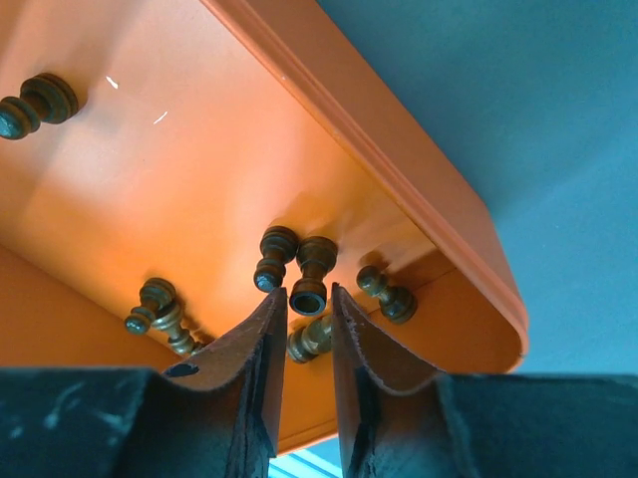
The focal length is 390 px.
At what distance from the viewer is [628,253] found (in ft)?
0.502

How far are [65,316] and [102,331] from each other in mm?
19

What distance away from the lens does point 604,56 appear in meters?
0.112

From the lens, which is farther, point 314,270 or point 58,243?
point 58,243

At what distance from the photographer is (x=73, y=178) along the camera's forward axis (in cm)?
16.0

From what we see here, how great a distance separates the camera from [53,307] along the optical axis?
0.635 feet

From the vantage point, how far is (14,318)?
180 millimetres

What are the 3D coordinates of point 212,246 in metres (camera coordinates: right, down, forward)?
(-0.047, 0.002, 0.174)

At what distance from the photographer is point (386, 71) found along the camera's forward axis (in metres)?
0.122

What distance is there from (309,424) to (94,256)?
0.420 ft

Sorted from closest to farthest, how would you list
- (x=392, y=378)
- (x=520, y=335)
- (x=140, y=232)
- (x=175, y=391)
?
(x=175, y=391)
(x=392, y=378)
(x=520, y=335)
(x=140, y=232)

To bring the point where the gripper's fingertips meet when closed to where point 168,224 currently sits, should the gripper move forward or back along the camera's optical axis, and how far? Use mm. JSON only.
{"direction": "forward", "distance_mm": 20}

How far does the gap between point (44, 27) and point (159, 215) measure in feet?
0.244

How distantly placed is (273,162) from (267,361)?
0.266ft

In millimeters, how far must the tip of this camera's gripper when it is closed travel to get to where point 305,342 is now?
46

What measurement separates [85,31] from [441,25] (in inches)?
4.35

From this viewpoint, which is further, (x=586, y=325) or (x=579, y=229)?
(x=586, y=325)

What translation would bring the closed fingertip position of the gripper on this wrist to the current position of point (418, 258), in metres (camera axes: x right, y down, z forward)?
(0.045, -0.013, 0.014)

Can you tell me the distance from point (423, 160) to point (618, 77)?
0.219 feet

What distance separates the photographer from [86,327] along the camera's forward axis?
20.0 cm

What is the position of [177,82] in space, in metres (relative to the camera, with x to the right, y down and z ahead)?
(-0.047, -0.054, 0.130)

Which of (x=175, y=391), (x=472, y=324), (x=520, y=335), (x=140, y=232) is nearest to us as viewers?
(x=175, y=391)

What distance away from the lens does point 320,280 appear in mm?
154

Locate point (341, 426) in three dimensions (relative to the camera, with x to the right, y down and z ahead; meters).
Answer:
(0.006, 0.048, 0.102)

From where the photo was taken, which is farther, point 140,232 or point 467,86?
point 140,232

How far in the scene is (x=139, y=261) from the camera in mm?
185

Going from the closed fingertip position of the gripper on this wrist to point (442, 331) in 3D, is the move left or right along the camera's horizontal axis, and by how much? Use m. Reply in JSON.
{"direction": "right", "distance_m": 0.050}
